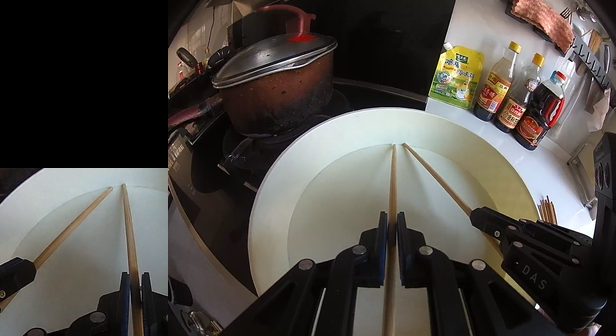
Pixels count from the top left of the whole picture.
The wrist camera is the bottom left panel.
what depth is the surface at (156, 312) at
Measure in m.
~0.083 meters
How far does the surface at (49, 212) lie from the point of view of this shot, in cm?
~26.5 centimeters
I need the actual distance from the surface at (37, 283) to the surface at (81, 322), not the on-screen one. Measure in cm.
~14.2 centimeters
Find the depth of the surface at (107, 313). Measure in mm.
~87 millimeters
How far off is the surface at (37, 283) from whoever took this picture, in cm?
~21.4 centimeters
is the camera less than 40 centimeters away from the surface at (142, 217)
yes
